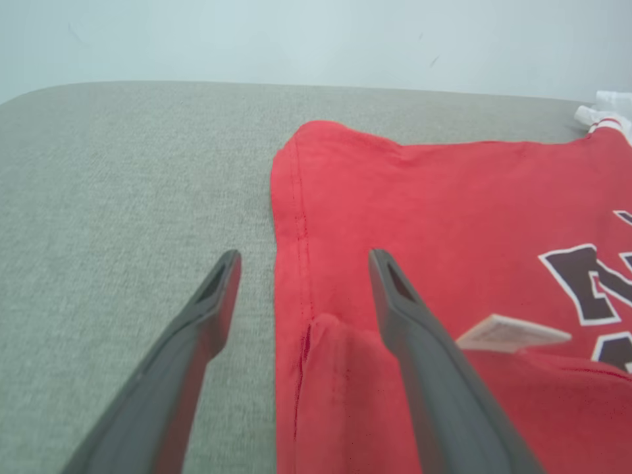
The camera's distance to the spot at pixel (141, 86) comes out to 35 cm.
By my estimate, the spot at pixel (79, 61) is 51 cm from the camera.
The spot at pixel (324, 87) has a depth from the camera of 36 cm.
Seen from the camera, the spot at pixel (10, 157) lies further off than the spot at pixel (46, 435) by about 12 cm.
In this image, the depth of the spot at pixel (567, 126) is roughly 32 cm.
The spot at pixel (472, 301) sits 16 cm from the camera.
